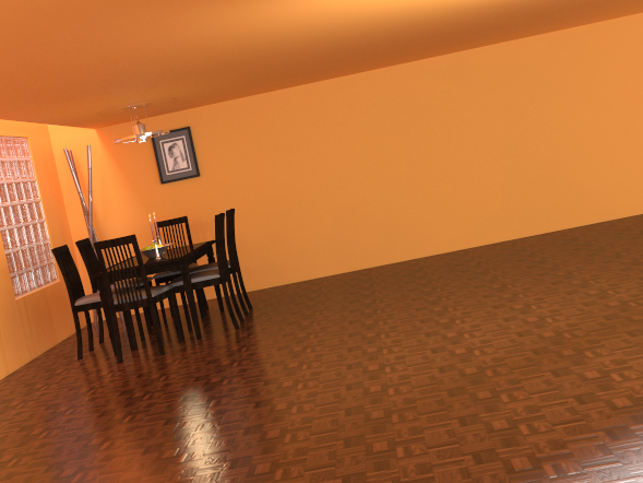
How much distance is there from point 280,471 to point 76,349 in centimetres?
432

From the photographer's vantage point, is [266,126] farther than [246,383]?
Yes

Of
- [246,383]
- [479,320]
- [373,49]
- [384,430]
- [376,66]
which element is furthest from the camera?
[376,66]

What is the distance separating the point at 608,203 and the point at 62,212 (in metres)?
4.84

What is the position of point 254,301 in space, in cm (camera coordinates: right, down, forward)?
(-55, 49, 801)

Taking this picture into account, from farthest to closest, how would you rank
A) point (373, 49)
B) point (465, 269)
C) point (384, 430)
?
1. point (465, 269)
2. point (373, 49)
3. point (384, 430)

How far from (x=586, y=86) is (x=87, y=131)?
4439 mm

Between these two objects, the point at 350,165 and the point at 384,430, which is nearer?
the point at 384,430

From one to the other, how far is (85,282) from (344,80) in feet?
9.75

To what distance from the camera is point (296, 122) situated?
28.2 feet

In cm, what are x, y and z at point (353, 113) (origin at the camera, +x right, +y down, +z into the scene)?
(28, -114, 857)

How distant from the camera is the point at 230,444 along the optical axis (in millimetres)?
3812

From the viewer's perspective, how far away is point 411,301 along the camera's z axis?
21.0 ft

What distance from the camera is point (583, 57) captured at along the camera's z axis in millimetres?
8459

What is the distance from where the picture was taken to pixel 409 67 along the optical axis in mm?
8516

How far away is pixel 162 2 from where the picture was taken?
3.59m

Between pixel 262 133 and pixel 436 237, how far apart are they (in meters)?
1.80

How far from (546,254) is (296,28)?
3150 mm

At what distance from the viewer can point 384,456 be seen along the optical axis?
3282mm

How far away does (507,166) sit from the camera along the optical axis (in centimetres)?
856

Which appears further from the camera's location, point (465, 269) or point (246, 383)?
point (465, 269)

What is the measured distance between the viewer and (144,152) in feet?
28.4

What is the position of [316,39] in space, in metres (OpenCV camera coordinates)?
(-0.03, -1.18, 5.62)
